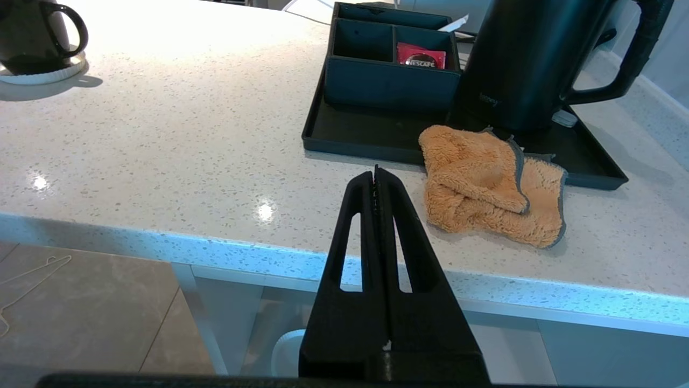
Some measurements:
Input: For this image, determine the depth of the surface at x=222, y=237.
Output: Close to 26.3 cm.
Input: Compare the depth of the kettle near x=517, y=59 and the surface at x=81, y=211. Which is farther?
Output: The kettle near x=517, y=59 is farther.
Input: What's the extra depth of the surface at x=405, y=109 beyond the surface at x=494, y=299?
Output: By about 14.7 cm.
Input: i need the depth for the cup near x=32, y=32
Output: The cup near x=32, y=32 sits about 37.6 cm away.
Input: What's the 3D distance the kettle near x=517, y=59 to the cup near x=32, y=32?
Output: Roughly 54.6 cm in a straight line.
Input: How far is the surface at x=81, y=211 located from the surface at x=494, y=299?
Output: Roughly 34.2 cm in a straight line.
